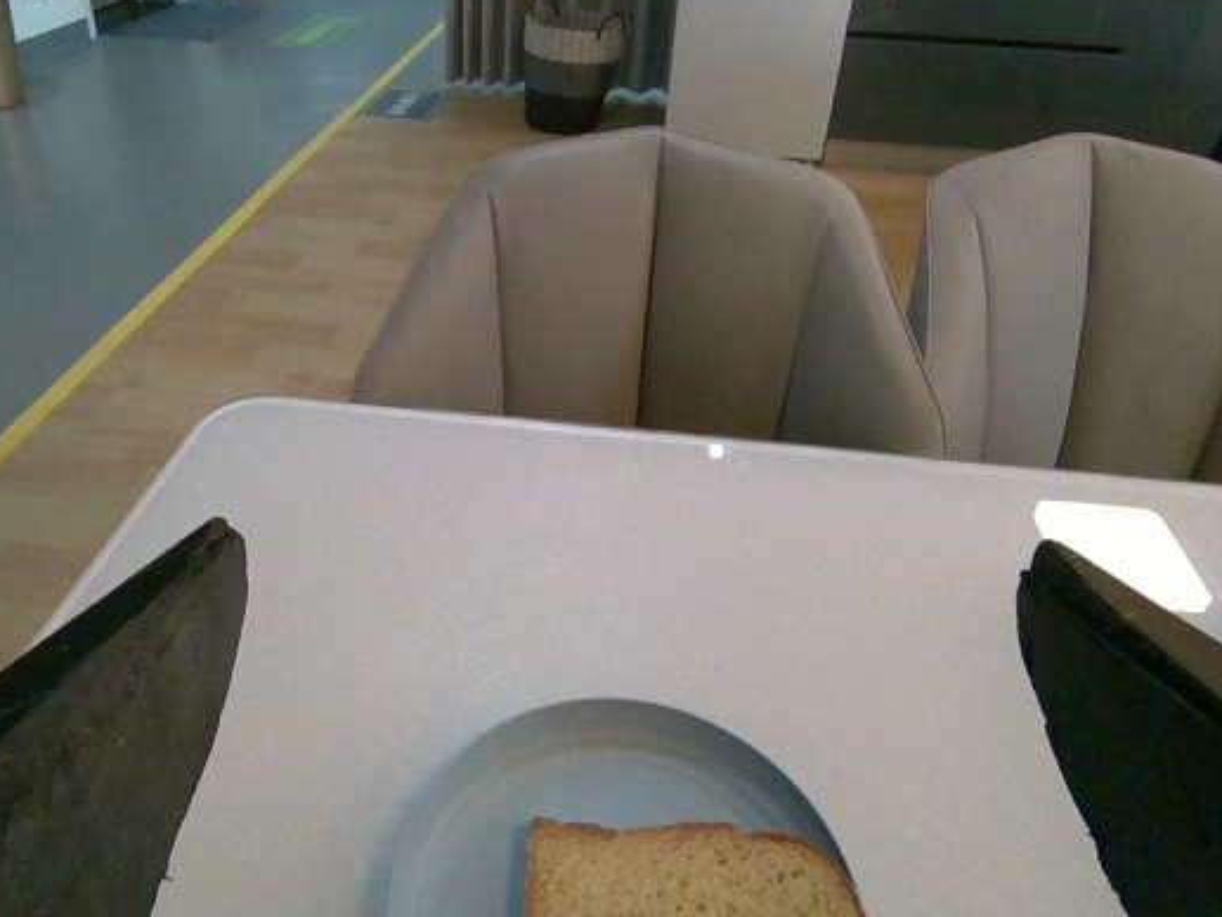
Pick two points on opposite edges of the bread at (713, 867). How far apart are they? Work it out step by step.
True size ≈ 13.1 cm
Opposite edges: (528, 867), (837, 867)
Size in the image = 837 - 528 = 309 px
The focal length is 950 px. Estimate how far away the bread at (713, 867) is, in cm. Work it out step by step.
Depth = focal length * true size / size in the image = 950 * 13.1 / 309 = 40.3 cm
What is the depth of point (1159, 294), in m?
0.800
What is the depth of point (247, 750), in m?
0.486
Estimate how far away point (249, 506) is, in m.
0.670
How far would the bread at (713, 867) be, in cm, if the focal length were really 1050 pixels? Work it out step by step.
Depth = focal length * true size / size in the image = 1050 * 13.1 / 309 = 44.5 cm
